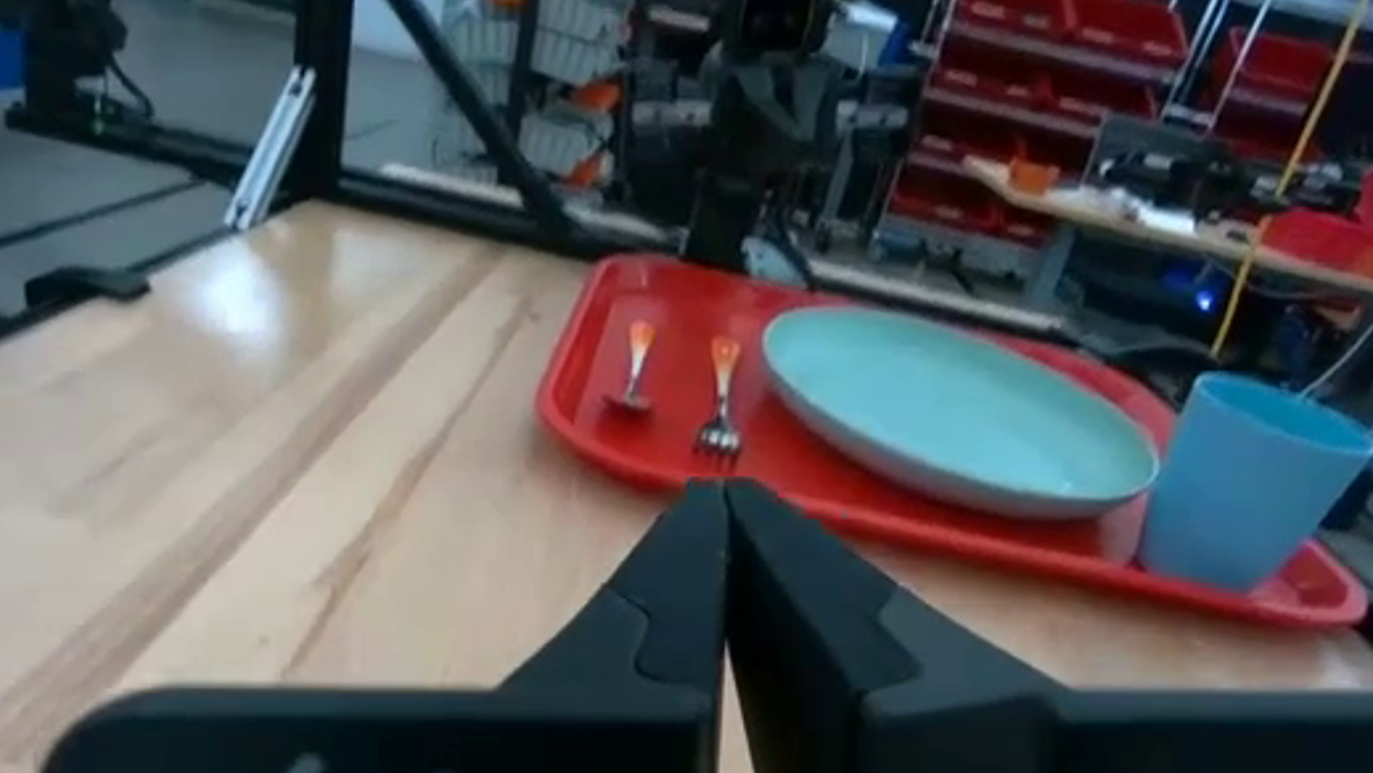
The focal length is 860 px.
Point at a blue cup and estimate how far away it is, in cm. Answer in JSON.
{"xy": [1268, 456], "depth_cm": 39.0}
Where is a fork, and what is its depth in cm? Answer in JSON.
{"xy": [720, 438], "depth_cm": 48.2}
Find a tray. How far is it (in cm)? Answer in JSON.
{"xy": [697, 303], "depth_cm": 69.3}
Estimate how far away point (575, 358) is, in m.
0.518
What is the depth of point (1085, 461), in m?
0.528
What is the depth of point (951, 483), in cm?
44.2
